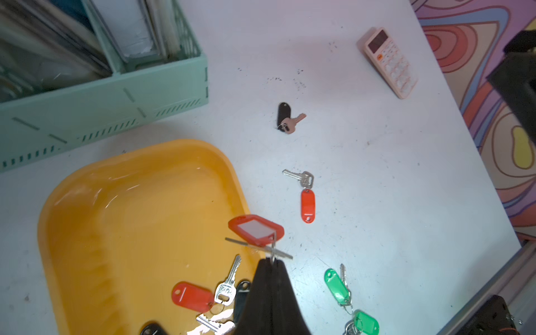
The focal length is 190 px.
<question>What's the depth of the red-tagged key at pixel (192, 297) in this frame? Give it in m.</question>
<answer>0.221 metres, roughly.</answer>
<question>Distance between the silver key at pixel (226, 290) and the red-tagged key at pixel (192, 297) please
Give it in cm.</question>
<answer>About 3.9 centimetres, straight-line.</answer>
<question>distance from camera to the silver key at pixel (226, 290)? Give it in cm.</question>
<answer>Its depth is about 23.3 centimetres.</answer>
